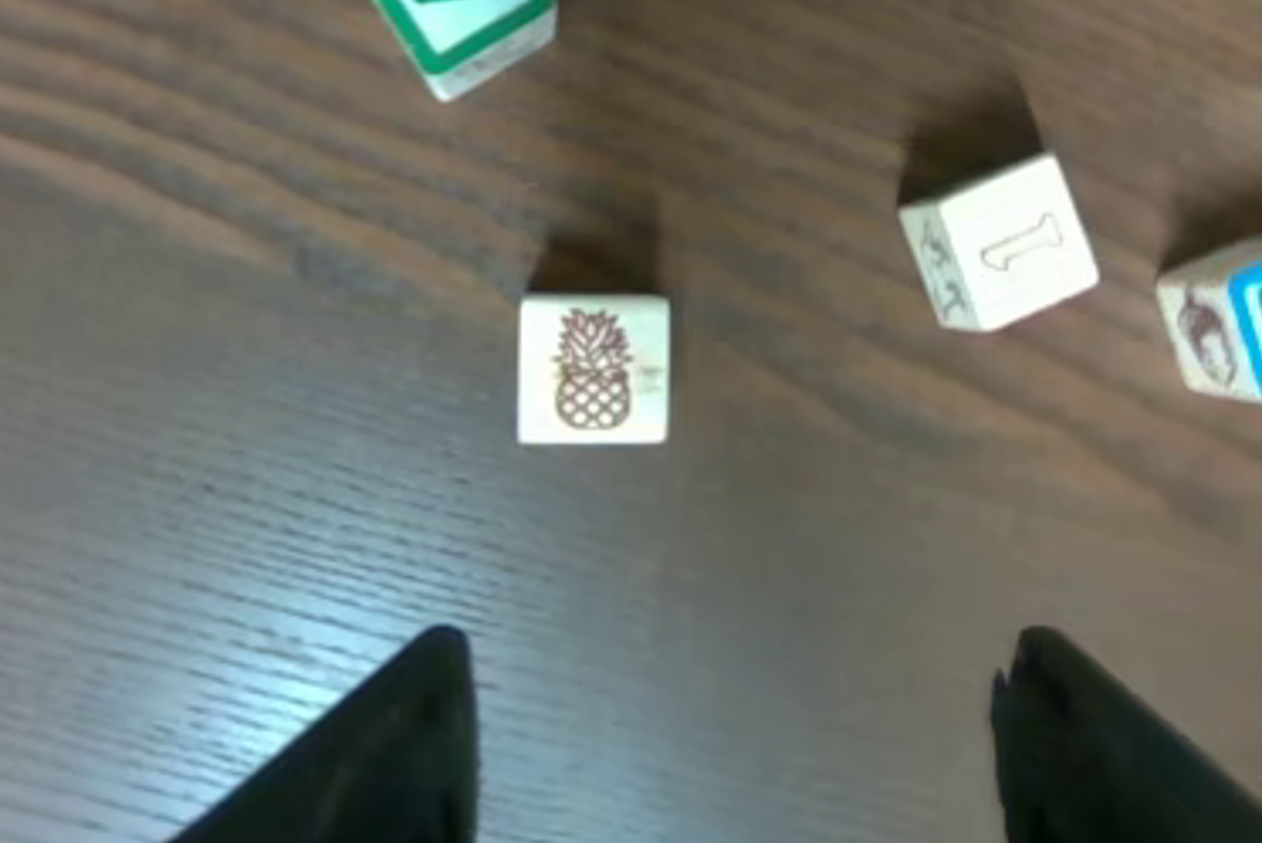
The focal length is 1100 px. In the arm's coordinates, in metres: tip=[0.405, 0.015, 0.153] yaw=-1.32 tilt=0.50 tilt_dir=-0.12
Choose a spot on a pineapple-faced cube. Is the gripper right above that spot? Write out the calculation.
Pineapple-faced cube: at (590, 333)
Going straight down, the gripper lands at: (586, 451)
Error right in the image ~ -0.002 m
Error up in the image ~ 0.028 m
Image right, in the arm's axes = (cos(yaw), sin(yaw)) = (cos(-1.32), sin(-1.32)) = (0.248, -0.969)
Image up, in the arm's axes = (-sin(yaw), cos(yaw)) = (0.969, 0.248)
Move = error right * image right + error up * image up = -0.002 * (0.248, -0.969) + 0.028 * (0.969, 0.248) = (0.027, 0.009) m
Goal = tip + move = (0.405, 0.015) + (0.027, 0.009) = (0.432, 0.024) m
Length of the move = sqrt(0.027**2 + 0.009**2) = 0.028 m
Lined up (within 0.02 m)? 0.028 >= 0.02, so no
